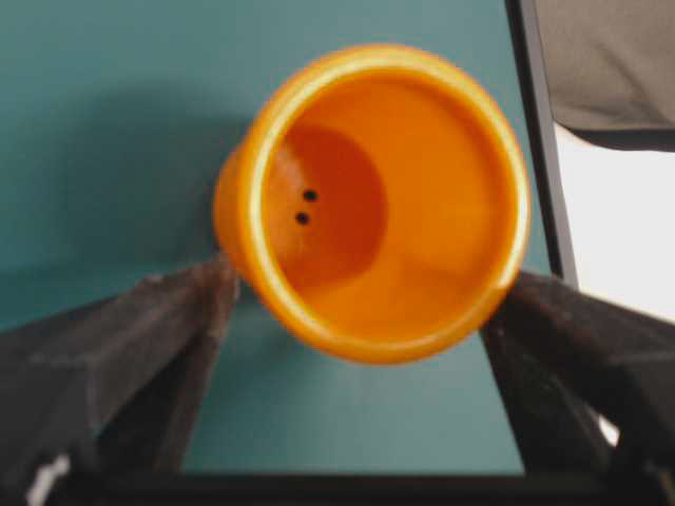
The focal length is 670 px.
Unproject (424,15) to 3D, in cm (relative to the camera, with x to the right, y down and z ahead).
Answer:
(3.0, -7.1, 20.4)

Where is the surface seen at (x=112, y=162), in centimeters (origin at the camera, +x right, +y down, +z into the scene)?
(-5.4, -2.2, 17.0)

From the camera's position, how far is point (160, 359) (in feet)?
0.39

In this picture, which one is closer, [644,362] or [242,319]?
[644,362]

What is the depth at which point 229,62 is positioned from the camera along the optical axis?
18.1 cm

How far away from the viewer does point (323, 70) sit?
0.11 meters

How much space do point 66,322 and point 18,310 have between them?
2.36 inches

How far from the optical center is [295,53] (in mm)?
188

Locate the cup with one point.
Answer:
(380, 200)

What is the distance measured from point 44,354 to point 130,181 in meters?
0.08

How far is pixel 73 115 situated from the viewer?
0.17 metres

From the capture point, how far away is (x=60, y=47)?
165 millimetres

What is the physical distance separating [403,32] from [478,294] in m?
0.10

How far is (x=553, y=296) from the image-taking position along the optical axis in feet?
0.41

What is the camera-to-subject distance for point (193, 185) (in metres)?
0.18

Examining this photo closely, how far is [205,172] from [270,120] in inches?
2.77

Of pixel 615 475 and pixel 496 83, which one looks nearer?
pixel 615 475

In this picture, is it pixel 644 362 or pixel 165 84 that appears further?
pixel 165 84
